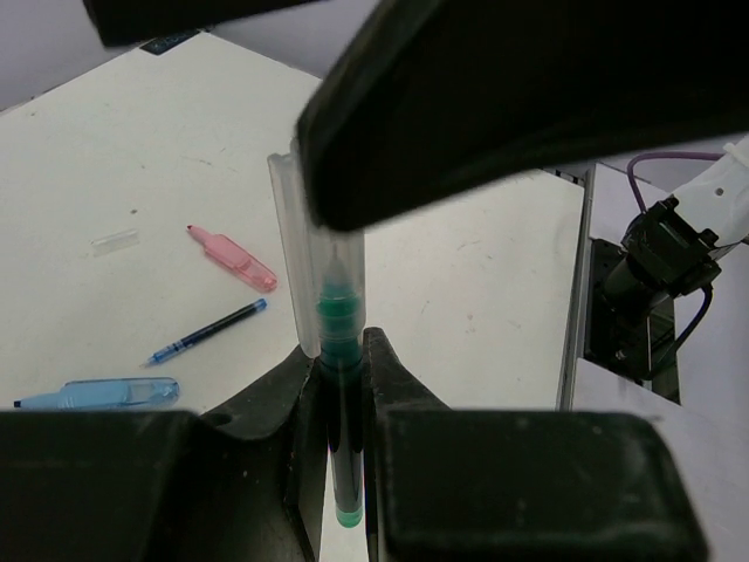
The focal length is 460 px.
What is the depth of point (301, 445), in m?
0.080
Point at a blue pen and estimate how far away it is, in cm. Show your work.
Position in the image: (199, 336)
Edges: (143, 365), (266, 303)
Apparent span = √((266 - 143)² + (365 - 303)²) = 138 px
True span ≈ 12.1 cm
Depth = focal length · true span / apparent span = 460 · 12.1 / 138 = 40.3 cm
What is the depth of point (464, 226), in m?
0.583
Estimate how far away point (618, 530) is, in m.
0.030
